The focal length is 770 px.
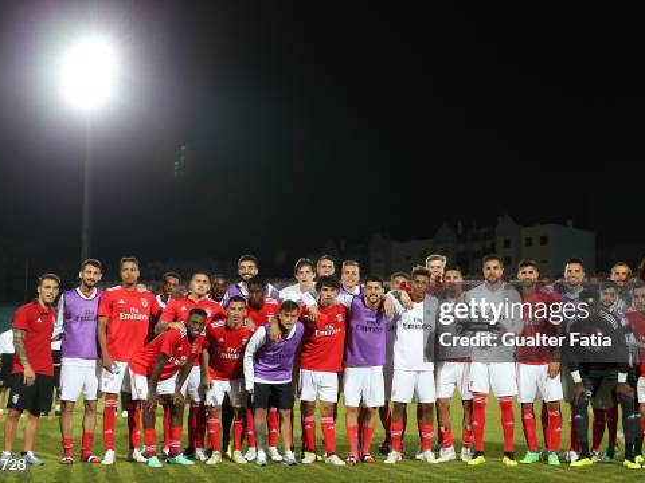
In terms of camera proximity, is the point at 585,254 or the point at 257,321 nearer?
the point at 257,321

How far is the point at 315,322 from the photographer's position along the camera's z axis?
29.2ft

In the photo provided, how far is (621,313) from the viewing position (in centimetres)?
911

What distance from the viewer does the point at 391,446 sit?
29.7ft

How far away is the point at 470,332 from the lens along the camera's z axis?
9146 millimetres

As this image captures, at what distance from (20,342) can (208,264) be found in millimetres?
58519

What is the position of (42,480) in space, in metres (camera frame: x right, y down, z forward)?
(-2.66, 2.28, 7.39)

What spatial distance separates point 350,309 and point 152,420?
2559mm

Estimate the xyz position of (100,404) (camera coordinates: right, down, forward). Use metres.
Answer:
(-5.24, 3.86, 18.30)

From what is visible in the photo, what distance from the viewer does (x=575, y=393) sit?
8.82 meters

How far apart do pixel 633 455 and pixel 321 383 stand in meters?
3.61

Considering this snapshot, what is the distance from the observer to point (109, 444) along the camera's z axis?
857 centimetres

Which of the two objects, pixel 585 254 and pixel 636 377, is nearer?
pixel 636 377

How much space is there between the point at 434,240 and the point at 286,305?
66.4 m

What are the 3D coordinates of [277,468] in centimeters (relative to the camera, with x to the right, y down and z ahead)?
(-48, 244, 822)

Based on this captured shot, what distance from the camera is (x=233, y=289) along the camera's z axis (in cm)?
998

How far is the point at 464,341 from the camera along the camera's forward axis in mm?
9180

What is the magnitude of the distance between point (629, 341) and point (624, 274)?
0.94 meters

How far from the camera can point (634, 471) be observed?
8121mm

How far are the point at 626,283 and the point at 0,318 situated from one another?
121 feet

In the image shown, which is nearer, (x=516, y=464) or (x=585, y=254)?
(x=516, y=464)
